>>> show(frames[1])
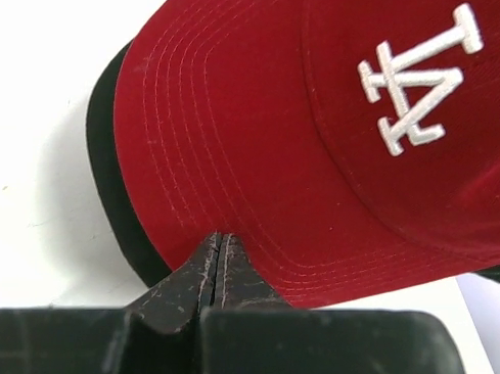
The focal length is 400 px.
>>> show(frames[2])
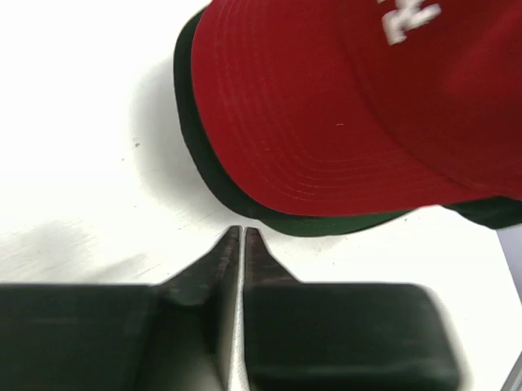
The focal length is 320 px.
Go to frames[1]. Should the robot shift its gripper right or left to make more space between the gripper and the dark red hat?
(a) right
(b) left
(b)

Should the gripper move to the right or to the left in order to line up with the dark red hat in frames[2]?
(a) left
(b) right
(b)

